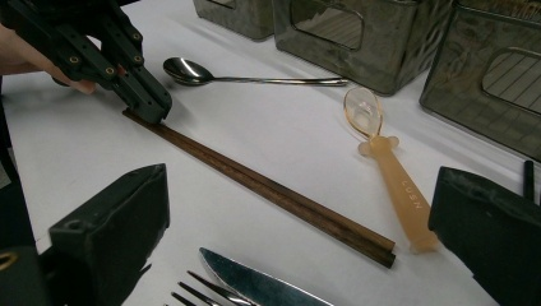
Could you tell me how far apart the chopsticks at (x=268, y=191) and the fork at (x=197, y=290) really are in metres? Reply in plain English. Somewhere around 0.069 m.
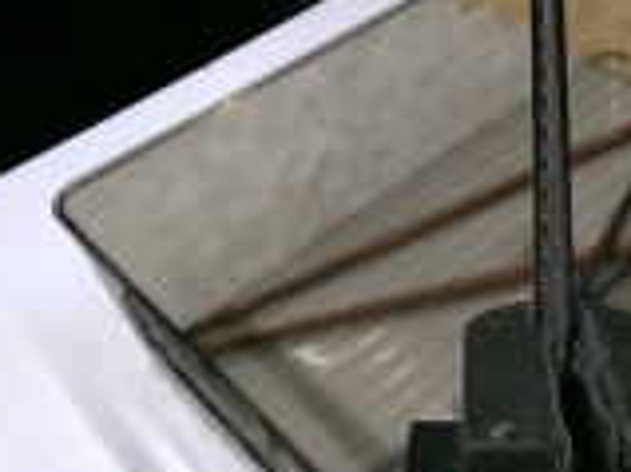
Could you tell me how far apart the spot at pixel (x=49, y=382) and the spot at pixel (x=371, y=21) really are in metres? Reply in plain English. Somewhere around 0.178 m.
